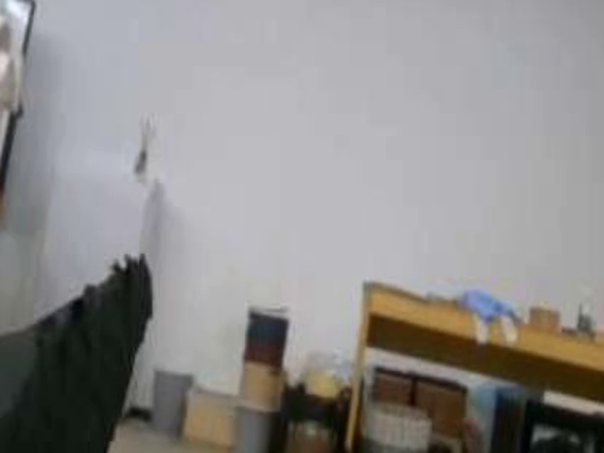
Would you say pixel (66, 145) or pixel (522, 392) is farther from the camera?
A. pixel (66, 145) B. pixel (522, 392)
A
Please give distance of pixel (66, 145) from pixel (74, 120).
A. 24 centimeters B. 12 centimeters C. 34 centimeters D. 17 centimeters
B
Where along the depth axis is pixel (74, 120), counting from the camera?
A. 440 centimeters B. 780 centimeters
A
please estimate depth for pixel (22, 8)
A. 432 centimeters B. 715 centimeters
A
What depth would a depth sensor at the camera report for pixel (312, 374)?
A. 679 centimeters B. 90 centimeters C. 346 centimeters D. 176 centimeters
C
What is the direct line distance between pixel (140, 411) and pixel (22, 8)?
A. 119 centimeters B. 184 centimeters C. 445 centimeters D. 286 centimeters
B
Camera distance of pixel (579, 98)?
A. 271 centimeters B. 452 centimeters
B
